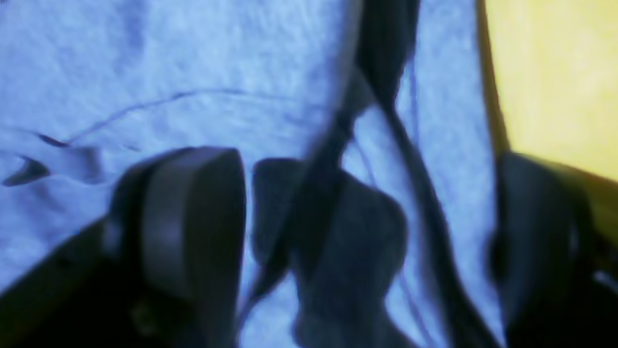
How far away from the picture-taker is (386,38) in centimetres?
11.4

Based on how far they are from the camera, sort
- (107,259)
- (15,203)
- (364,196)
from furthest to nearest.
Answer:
(15,203)
(364,196)
(107,259)

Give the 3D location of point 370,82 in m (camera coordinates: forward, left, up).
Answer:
(0.115, -0.014, 0.019)

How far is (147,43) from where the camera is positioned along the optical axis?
143mm

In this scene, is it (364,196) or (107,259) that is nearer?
(107,259)

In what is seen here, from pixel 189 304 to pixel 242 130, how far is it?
5.0 cm

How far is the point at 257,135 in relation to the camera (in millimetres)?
123

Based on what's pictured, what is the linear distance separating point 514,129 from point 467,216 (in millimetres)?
21

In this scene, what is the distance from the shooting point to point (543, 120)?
4.44 inches

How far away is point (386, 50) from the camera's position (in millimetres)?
114

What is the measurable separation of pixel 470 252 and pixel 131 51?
0.332 ft

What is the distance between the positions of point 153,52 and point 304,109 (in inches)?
1.90

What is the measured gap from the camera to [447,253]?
0.340ft

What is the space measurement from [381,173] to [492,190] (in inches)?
0.90

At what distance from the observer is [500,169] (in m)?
0.100

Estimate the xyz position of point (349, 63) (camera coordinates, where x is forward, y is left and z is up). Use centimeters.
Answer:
(11.3, -0.9, 2.3)

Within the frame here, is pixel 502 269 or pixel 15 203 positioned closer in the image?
pixel 502 269

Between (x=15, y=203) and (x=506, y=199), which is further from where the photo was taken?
(x=15, y=203)

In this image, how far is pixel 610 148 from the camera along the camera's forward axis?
0.356 ft

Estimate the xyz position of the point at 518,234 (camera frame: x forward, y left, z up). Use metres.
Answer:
(0.091, -0.038, -0.011)

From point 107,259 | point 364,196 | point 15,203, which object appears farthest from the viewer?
point 15,203

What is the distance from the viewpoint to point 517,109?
109mm
